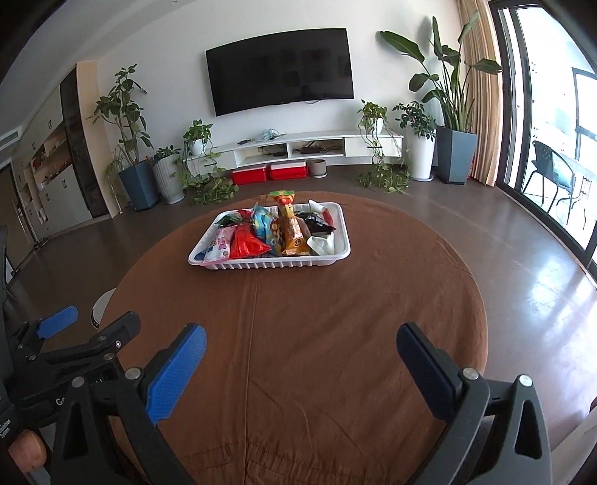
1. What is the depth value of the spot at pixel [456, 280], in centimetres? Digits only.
29.2
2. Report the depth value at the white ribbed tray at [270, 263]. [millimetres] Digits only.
360
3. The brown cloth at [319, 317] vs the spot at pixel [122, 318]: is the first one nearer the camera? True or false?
false
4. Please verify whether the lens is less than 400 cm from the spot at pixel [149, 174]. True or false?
true
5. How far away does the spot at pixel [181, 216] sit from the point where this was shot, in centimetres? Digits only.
190.9
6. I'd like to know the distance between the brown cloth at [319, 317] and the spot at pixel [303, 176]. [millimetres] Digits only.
2076
